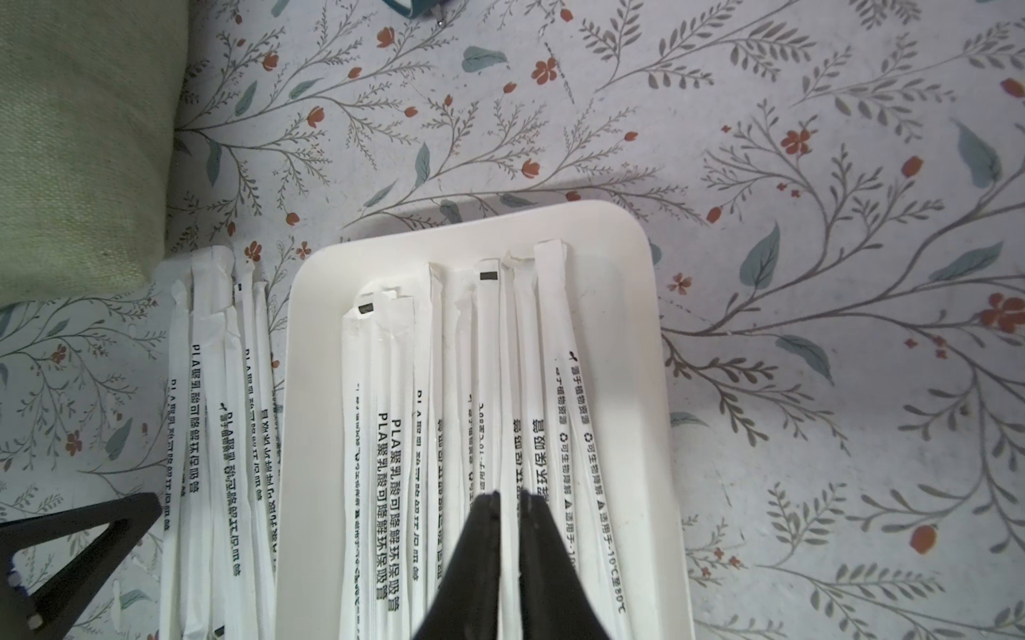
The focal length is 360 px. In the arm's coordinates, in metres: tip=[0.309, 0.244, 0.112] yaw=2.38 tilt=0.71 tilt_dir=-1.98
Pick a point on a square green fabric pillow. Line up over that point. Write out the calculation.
Square green fabric pillow: pixel (94, 56)
Spot straight below the gripper: (562, 457)
Offset right in the image ≈ -0.255 m
Offset up in the image ≈ 0.206 m
Image right, in the arm's axes = (cos(yaw), sin(yaw)) = (cos(2.38), sin(2.38)) = (-0.724, 0.690)
Image up, in the arm's axes = (-sin(yaw), cos(yaw)) = (-0.690, -0.724)
Move = offset right * image right + offset up * image up = -0.255 * (-0.724, 0.690) + 0.206 * (-0.690, -0.724) = (0.042, -0.325) m
Target = tip + move = (0.309, 0.244) + (0.042, -0.325) = (0.351, -0.081) m
Length of the move = sqrt(0.042^2 + (-0.325)^2) = 0.328 m
Lined up already (within 0.02 m)? 0.328 >= 0.02, so no
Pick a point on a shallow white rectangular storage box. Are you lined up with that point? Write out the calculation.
Shallow white rectangular storage box: pixel (610, 276)
Spot straight below the gripper: (562, 457)
Offset right in the image ≈ 0.028 m
Offset up in the image ≈ 0.088 m
Image right, in the arm's axes = (cos(yaw), sin(yaw)) = (cos(2.38), sin(2.38)) = (-0.724, 0.690)
Image up, in the arm's axes = (-sin(yaw), cos(yaw)) = (-0.690, -0.724)
Move = offset right * image right + offset up * image up = 0.028 * (-0.724, 0.690) + 0.088 * (-0.690, -0.724) = (-0.081, -0.044) m
Target = tip + move = (0.309, 0.244) + (-0.081, -0.044) = (0.228, 0.200) m
Length of the move = sqrt((-0.081)^2 + (-0.044)^2) = 0.092 m
Lined up (within 0.02 m)? 0.092 >= 0.02, so no
